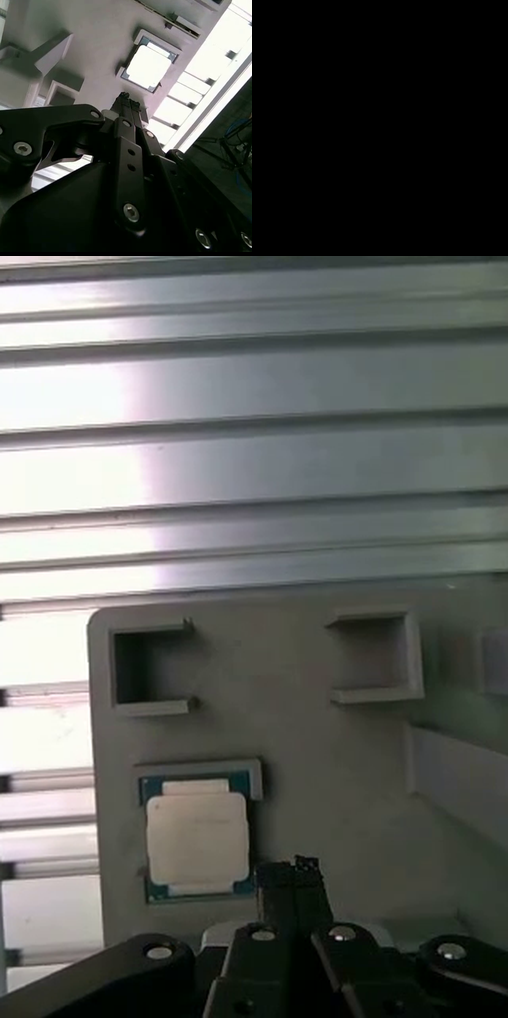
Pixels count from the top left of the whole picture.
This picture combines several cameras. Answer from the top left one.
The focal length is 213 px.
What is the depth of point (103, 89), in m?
0.285
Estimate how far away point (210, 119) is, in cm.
30.8
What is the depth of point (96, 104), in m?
0.298
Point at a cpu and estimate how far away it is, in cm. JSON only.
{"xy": [148, 65], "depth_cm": 25.0}
